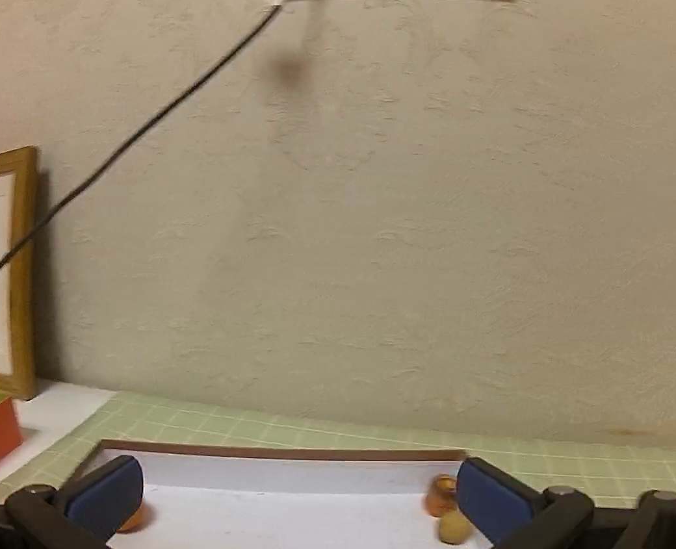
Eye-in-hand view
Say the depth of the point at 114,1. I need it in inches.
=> Approximately 21.2 in.
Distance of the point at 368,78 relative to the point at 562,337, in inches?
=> It's about 14.1 in.
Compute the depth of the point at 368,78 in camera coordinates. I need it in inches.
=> Close to 19.8 in.
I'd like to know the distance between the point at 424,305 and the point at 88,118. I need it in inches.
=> approx 19.7 in
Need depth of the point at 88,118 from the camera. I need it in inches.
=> Looks like 22.6 in.
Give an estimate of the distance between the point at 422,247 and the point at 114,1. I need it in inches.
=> The distance is about 20.7 in.
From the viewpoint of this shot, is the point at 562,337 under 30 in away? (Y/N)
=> Y
